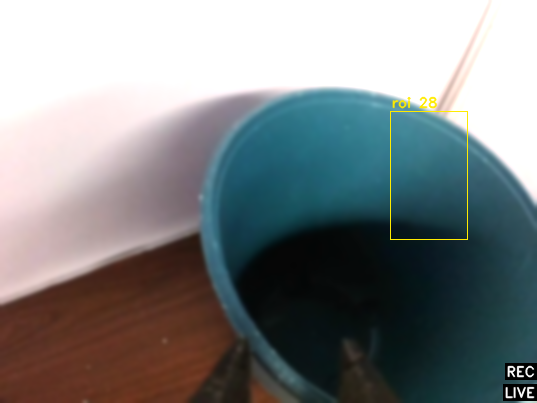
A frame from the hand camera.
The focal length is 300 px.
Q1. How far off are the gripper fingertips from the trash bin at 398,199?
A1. approximately 0.221 m

